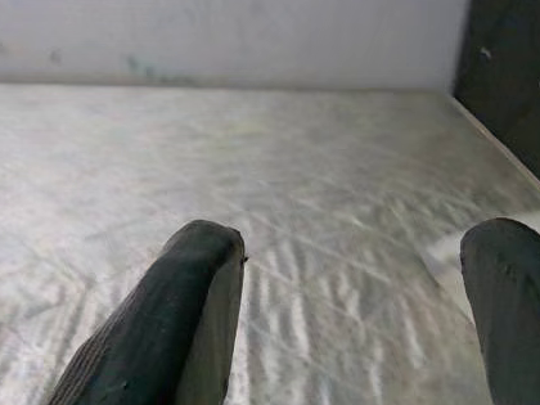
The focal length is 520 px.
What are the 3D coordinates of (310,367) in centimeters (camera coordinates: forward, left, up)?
(58.5, -4.6, -18.5)

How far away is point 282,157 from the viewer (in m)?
1.021

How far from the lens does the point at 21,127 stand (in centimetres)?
110.6

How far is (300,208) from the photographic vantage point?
865mm

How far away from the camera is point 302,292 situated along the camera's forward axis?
692 millimetres

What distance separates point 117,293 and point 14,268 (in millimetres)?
155

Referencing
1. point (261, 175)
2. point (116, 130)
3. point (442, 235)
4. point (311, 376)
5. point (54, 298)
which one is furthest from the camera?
point (116, 130)

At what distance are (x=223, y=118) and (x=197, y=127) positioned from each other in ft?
0.240

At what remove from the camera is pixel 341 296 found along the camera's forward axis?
27.02 inches

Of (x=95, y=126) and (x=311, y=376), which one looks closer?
(x=311, y=376)

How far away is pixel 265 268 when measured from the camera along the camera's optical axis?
0.733 metres

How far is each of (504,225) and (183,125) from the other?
1.083m

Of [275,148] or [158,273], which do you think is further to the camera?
[275,148]

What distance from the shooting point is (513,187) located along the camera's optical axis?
3.088 ft

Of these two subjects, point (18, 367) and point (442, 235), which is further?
point (442, 235)

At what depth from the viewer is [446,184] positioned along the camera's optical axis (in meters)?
0.946

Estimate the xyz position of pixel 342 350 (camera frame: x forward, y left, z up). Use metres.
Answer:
(0.608, -0.085, -0.174)

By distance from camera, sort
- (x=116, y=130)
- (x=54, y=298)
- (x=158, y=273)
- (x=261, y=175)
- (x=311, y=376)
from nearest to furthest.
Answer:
(x=158, y=273)
(x=311, y=376)
(x=54, y=298)
(x=261, y=175)
(x=116, y=130)

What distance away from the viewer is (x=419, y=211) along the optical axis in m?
0.868

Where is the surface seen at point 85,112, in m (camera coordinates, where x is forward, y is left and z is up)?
(1.189, 0.405, 0.198)

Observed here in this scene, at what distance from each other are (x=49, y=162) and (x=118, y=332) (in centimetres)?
99.6

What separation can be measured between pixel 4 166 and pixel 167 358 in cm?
101.6

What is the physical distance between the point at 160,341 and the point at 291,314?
0.606 meters
